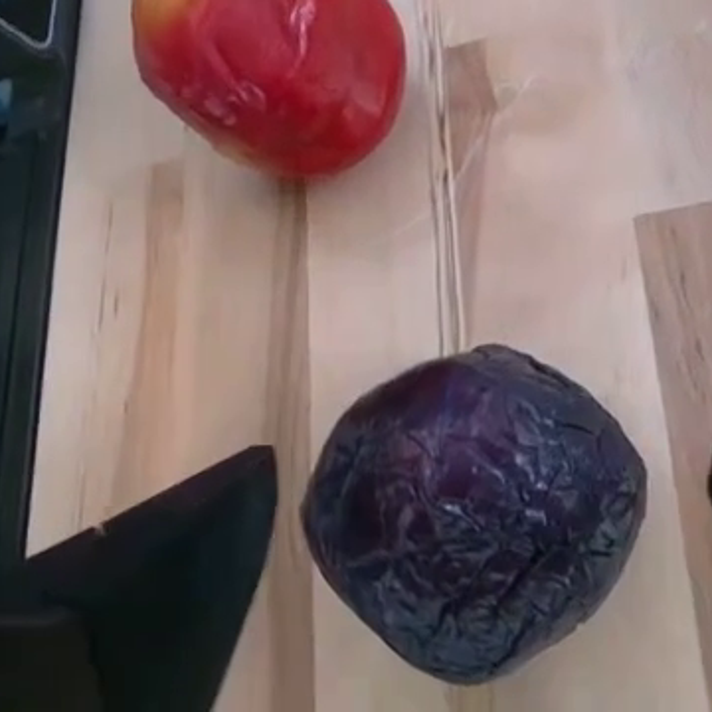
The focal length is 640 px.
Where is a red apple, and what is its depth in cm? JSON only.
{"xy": [271, 74], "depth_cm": 14.0}
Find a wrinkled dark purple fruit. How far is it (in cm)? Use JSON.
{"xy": [473, 509], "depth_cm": 9.7}
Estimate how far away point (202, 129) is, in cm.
15.6
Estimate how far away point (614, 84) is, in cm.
16.8
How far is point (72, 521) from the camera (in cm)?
19.2
